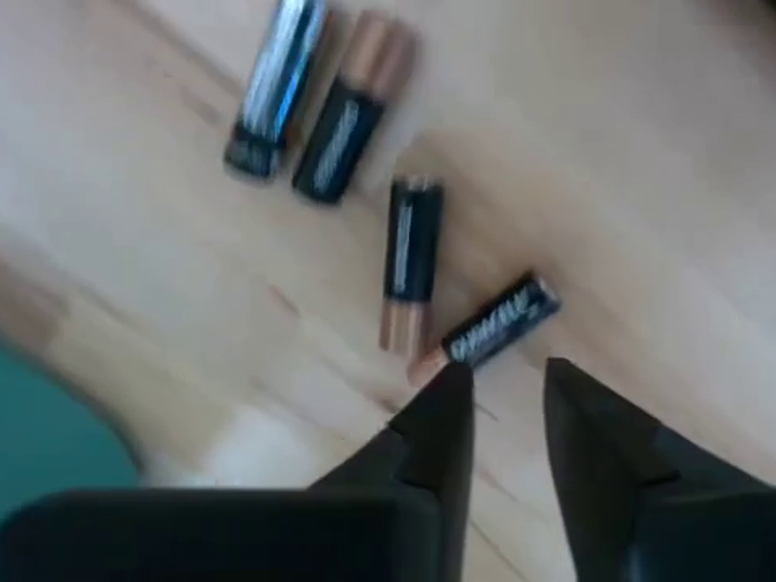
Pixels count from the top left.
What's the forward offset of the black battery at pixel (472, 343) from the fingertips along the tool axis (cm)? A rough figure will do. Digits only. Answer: 3
